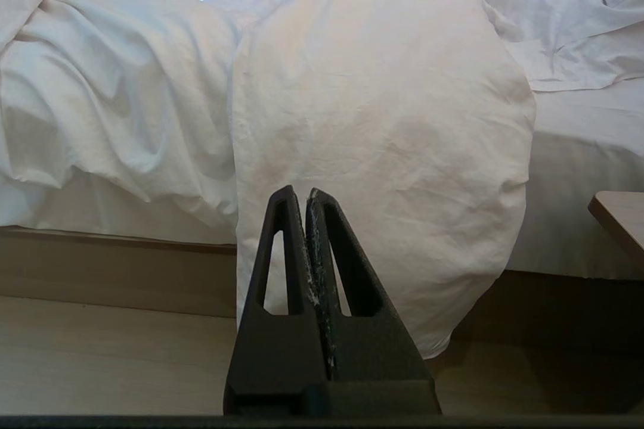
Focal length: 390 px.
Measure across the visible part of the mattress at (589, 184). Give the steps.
Physical size ~ 28.6 cm
Edges: (574, 276), (605, 87)
Size in pixels = sqrt((605 - 574)**2 + (276 - 87)**2) = 192 px
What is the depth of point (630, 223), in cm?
41.5
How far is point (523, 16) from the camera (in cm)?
69.1
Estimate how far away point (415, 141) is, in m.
0.406
